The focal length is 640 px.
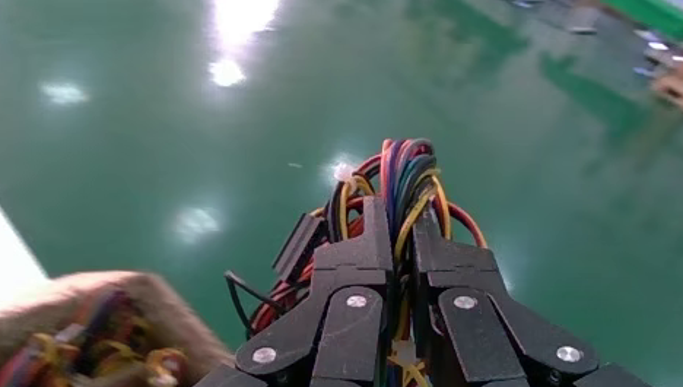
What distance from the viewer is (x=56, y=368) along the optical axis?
0.486 metres

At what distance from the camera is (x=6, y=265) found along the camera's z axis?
84.7cm

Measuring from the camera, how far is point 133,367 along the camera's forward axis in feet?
1.718

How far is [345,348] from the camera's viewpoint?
0.332 ft

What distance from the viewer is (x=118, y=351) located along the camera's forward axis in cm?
52.8
